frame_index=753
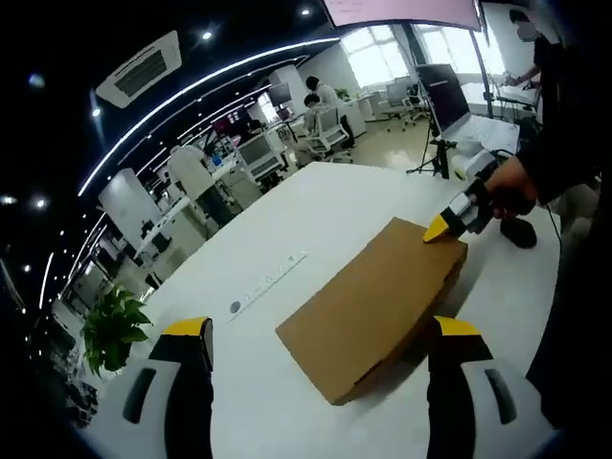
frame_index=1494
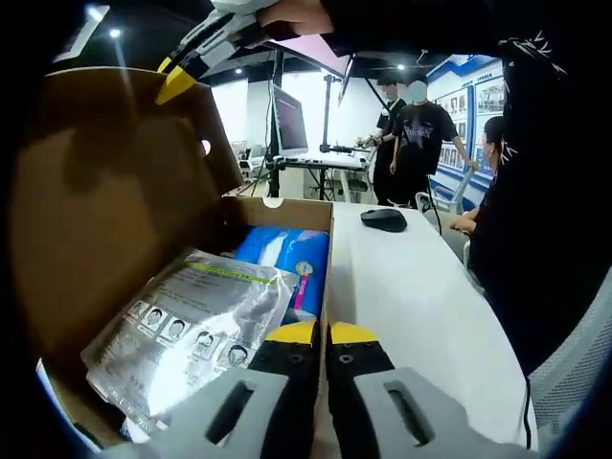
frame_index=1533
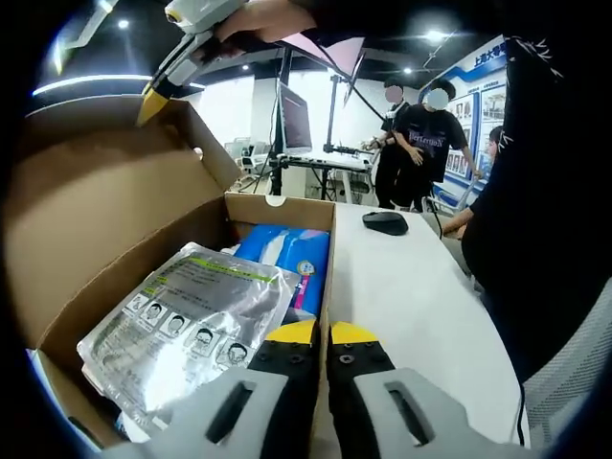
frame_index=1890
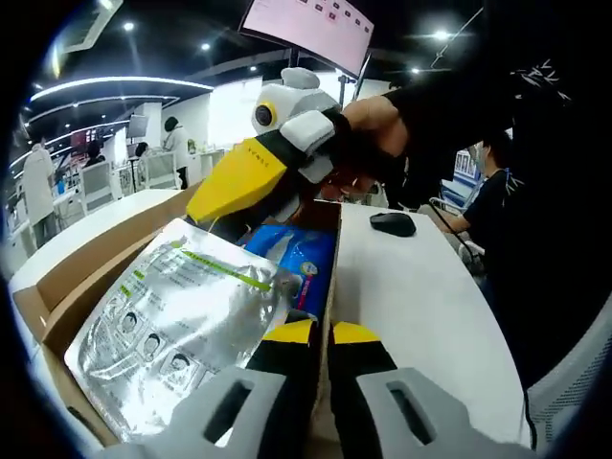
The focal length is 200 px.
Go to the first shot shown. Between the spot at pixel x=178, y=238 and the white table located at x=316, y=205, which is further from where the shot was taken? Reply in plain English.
Given the white table located at x=316, y=205 and the spot at pixel x=178, y=238, the farther one from the lens is the spot at pixel x=178, y=238.

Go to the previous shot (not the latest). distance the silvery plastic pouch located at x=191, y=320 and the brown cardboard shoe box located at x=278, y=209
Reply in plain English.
In the real scene, the silvery plastic pouch located at x=191, y=320 and the brown cardboard shoe box located at x=278, y=209 are separated by 17 cm, point to point.

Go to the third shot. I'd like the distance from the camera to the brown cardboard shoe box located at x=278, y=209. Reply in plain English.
From the lens, the brown cardboard shoe box located at x=278, y=209 is about 25 cm away.

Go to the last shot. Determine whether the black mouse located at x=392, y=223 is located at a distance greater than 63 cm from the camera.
No

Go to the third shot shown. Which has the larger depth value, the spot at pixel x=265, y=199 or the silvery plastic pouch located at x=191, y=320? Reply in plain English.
Ranking the spot at pixel x=265, y=199 and the silvery plastic pouch located at x=191, y=320 by depth, the farther comes out as the spot at pixel x=265, y=199.

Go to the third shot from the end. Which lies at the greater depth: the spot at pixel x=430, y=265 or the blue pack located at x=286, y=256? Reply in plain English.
Measured from the camera, the farther of the spot at pixel x=430, y=265 and the blue pack located at x=286, y=256 is the spot at pixel x=430, y=265.

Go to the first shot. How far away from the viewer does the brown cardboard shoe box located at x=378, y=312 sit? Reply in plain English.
The z-distance from the camera to the brown cardboard shoe box located at x=378, y=312 is 24 cm.

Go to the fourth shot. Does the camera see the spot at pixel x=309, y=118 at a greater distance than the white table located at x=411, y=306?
No

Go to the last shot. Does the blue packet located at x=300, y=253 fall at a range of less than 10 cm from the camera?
No

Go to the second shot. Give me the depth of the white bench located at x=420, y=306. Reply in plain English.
The scene depth at the white bench located at x=420, y=306 is 19 cm.

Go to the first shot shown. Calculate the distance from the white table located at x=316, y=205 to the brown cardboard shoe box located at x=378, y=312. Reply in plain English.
The distance separating the white table located at x=316, y=205 and the brown cardboard shoe box located at x=378, y=312 is roughly 52 cm.

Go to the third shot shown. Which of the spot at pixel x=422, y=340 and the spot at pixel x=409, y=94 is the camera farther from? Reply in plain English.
Of the spot at pixel x=422, y=340 and the spot at pixel x=409, y=94, the one farther from the camera is the spot at pixel x=409, y=94.

